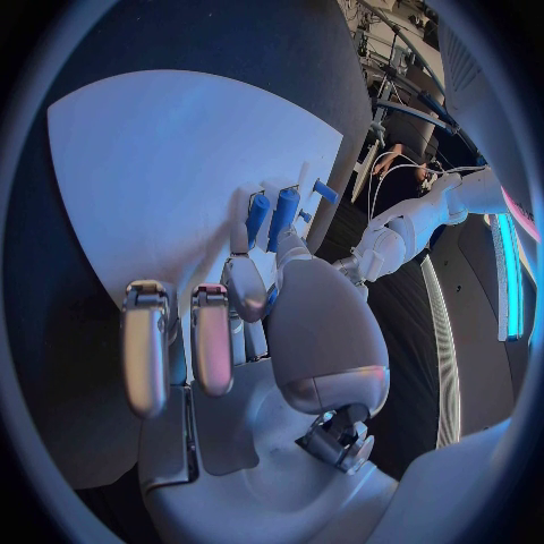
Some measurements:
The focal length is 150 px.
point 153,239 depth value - 7.7 cm.
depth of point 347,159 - 38.2 cm.
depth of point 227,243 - 14.0 cm.
